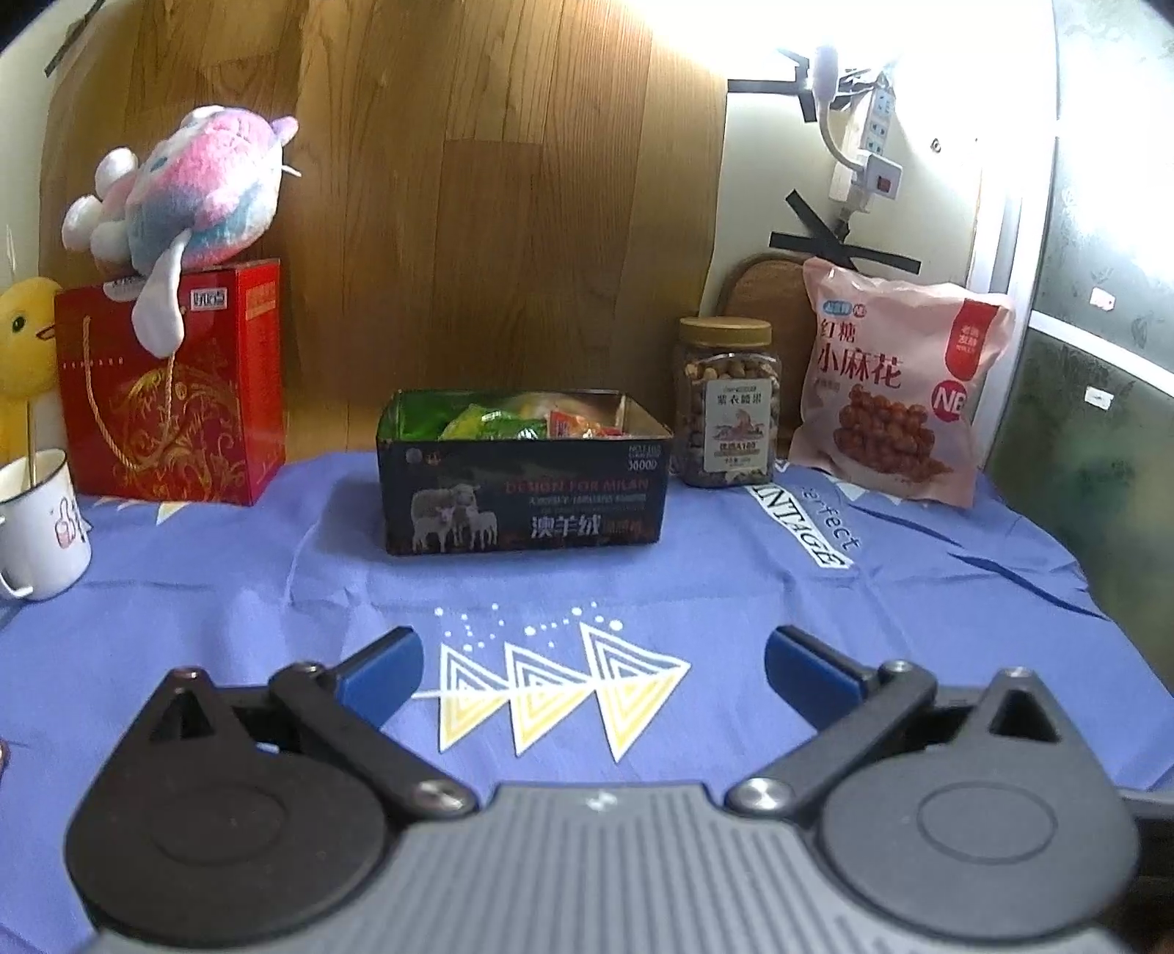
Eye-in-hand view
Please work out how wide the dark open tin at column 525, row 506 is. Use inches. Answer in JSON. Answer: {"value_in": 7.6}
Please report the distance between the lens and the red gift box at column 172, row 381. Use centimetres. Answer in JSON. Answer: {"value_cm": 31.9}
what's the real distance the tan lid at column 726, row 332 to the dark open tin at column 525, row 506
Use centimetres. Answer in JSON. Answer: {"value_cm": 24.0}
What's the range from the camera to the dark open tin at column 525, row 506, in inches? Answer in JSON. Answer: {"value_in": 14.2}
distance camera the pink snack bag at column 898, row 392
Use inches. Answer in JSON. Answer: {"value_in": 18.5}
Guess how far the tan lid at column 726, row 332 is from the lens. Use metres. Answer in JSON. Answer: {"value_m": 0.455}
